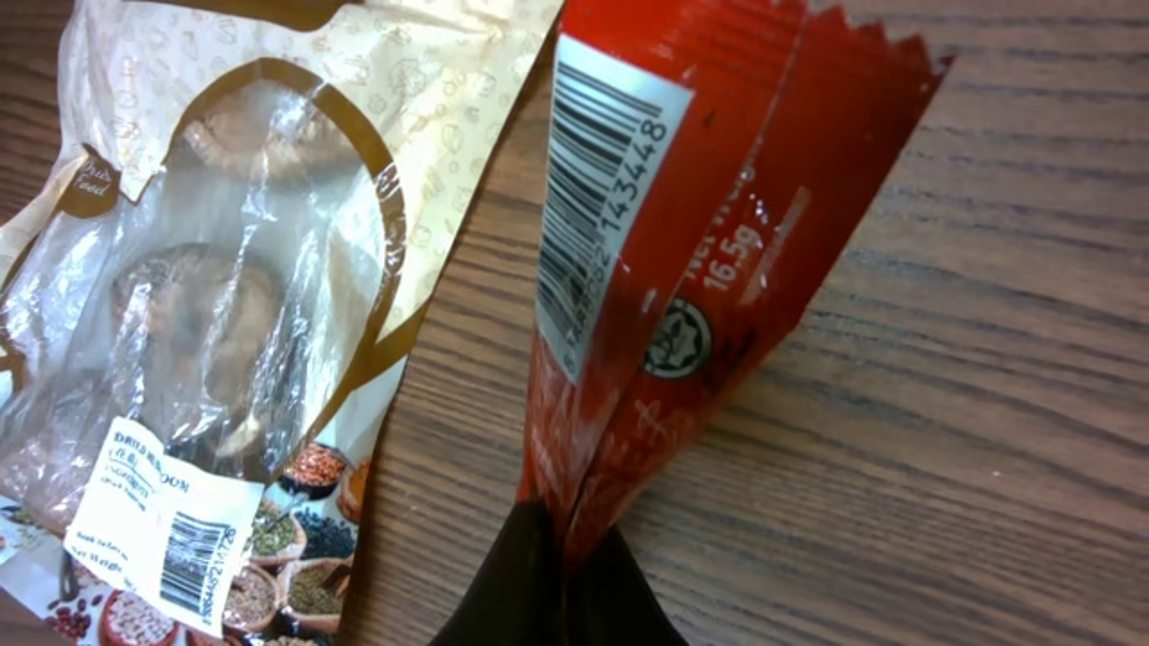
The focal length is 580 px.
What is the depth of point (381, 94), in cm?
13.1
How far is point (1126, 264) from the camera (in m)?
0.11
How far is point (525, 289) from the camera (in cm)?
14.4
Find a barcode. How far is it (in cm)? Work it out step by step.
Location: (192, 541)
Edges: (177, 605), (202, 520)
Apparent span = √((202 - 177)² + (605 - 520)²) = 89 px
Physical span ≈ 2.1 cm
Depth = focal length · physical span / apparent span = 580 · 2.1 / 89 = 13.7 cm
